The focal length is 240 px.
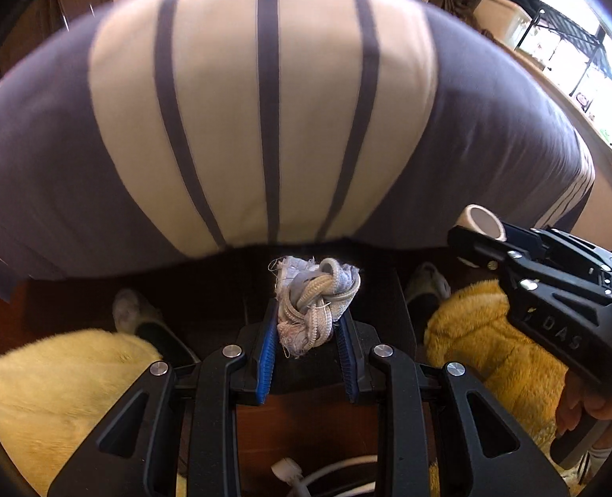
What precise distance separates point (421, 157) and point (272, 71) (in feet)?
0.39

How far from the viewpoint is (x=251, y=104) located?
0.347ft

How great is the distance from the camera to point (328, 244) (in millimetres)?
296

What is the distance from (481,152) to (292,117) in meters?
0.15

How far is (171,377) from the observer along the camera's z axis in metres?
0.06

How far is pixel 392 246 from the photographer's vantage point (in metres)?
0.30

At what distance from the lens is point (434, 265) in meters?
0.55

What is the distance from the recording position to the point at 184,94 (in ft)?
0.30

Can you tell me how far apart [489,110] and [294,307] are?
7.50 inches

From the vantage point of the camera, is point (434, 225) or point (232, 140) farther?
point (434, 225)

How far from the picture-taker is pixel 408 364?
0.07 m

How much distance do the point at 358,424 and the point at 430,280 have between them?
0.35 m

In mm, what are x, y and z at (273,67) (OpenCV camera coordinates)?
(-16, -86, 92)

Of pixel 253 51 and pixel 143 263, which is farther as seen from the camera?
pixel 143 263

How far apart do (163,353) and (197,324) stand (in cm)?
10.9

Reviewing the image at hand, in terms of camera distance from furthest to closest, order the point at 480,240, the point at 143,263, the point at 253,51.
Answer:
the point at 143,263 > the point at 480,240 > the point at 253,51

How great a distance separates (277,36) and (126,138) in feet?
0.31

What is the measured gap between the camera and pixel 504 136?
136 millimetres

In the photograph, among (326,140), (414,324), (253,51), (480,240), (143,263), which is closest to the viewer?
(253,51)

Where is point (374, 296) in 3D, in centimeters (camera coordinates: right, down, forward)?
(8.4, 5.9, 28.9)

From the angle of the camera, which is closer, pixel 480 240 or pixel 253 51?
pixel 253 51

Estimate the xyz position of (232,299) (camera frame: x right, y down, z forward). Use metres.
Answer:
(-0.144, 0.100, 0.459)

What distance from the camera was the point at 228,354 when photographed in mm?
75
